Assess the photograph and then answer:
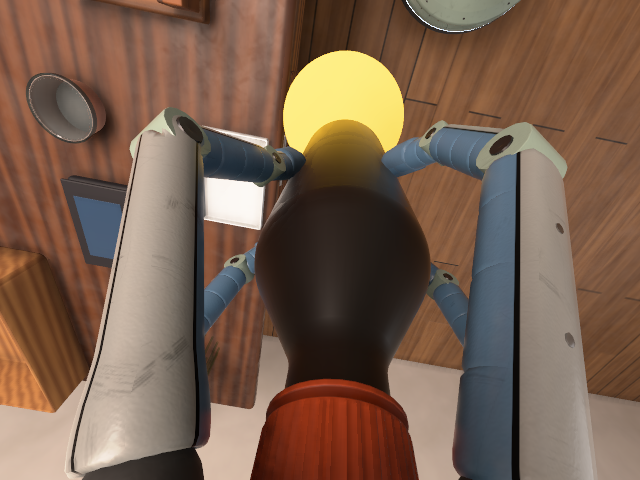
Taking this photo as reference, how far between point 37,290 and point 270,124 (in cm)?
67.9

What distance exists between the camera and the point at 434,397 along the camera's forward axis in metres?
1.844

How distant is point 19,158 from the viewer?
55.9 centimetres

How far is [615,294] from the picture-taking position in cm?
163.7

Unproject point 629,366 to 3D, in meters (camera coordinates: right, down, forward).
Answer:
(2.062, 0.843, 1.921)

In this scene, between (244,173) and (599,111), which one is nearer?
(244,173)

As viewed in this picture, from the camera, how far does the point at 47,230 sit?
2.107 feet

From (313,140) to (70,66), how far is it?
1.729 feet

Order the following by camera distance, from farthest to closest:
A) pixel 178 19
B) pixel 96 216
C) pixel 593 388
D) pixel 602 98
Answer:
pixel 593 388, pixel 602 98, pixel 96 216, pixel 178 19

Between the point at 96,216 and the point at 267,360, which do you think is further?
the point at 267,360

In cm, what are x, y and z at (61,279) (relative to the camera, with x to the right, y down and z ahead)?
(-64.2, 9.8, 71.6)

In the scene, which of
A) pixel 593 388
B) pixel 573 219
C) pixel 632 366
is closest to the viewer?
pixel 573 219

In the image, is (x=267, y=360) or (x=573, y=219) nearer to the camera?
(x=573, y=219)

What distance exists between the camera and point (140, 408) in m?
0.035

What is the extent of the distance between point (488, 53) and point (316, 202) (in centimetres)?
140.1

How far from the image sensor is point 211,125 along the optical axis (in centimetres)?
50.2

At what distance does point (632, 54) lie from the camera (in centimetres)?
108.3

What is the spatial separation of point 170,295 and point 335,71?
19.03 inches

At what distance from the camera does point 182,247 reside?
52 millimetres

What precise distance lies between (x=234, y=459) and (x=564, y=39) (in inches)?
88.75

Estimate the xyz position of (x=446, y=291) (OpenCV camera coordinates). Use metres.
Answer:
(0.062, 0.025, 0.141)

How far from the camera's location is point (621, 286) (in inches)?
63.28

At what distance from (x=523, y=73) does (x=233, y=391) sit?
62.24 inches
